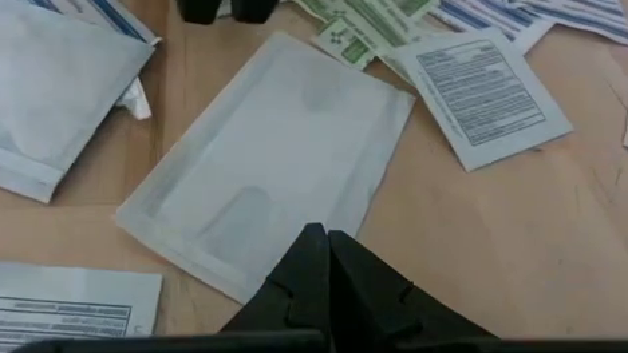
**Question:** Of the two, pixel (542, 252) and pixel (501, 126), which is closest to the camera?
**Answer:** pixel (542, 252)

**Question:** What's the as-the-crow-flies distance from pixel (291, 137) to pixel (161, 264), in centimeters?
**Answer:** 5.2 cm

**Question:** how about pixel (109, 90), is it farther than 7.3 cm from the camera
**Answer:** yes

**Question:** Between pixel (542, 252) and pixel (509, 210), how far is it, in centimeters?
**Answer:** 1.4 cm

